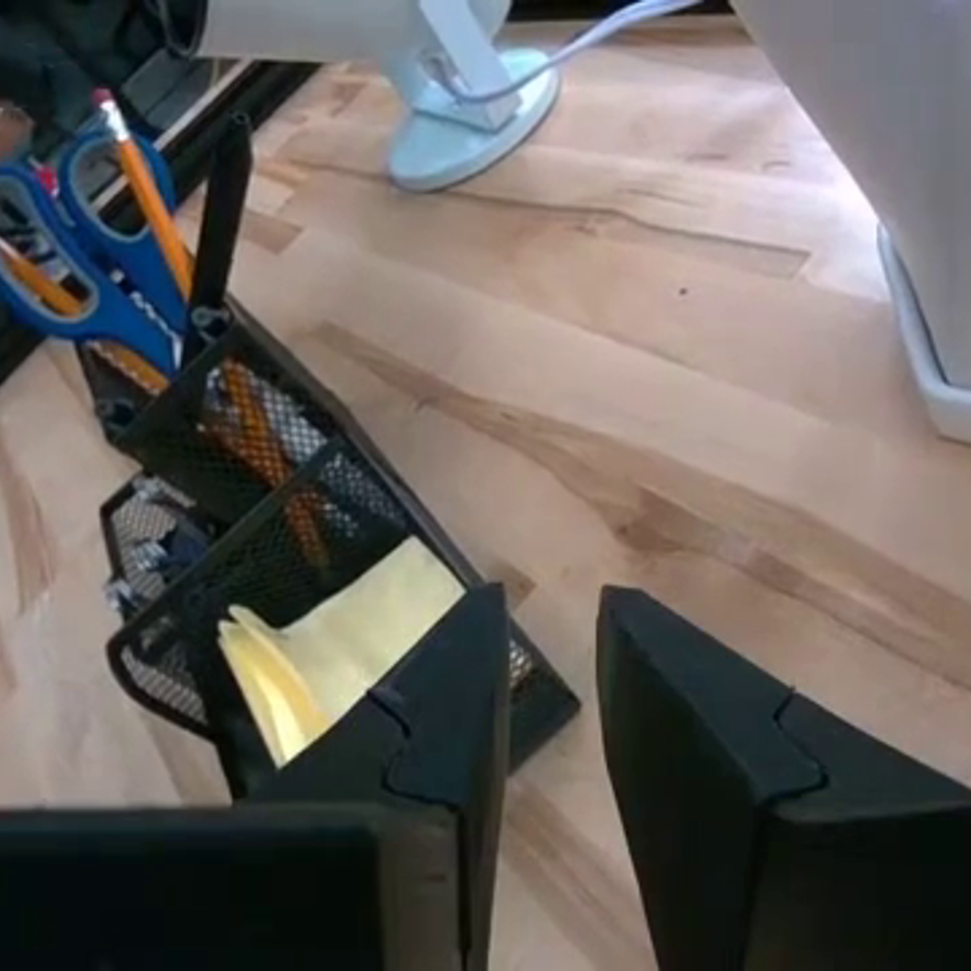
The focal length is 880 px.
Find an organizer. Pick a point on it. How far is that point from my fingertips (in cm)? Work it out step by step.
Where the fingertips would meet: pixel (568, 628), depth ≈ 10.9 cm
Organizer: pixel (268, 508), depth ≈ 27.6 cm
Forward = object depth - fingertip depth = 27.6 - 10.9 = 16.7 cm
Right of the fingertips ≈ -7.8 cm
Down from the fingertips ≈ -0.9 cm
Distance = √(forward² + right² + down²) = √(16.7² + (-7.8)² + (-0.9)²) = 18.5 cm
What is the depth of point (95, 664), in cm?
37.0
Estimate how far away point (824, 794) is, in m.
0.060
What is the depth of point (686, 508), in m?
0.261
